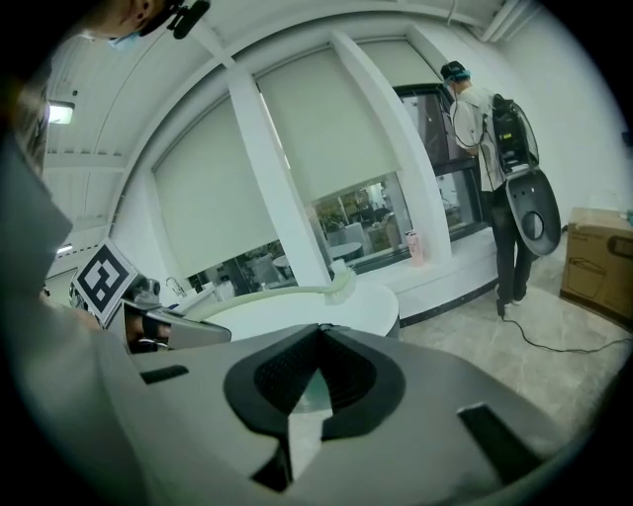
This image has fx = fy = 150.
**Depth reading at the surface at [286, 121]?**
About 951 mm from the camera.

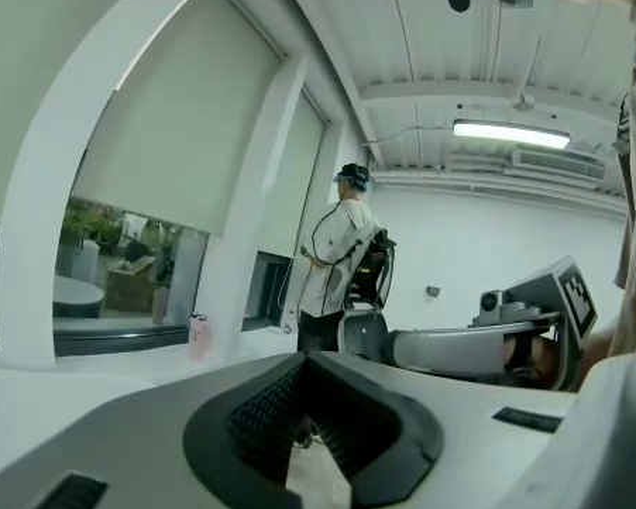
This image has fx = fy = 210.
**Depth reading at the surface at [389, 178]?**
About 2795 mm from the camera.

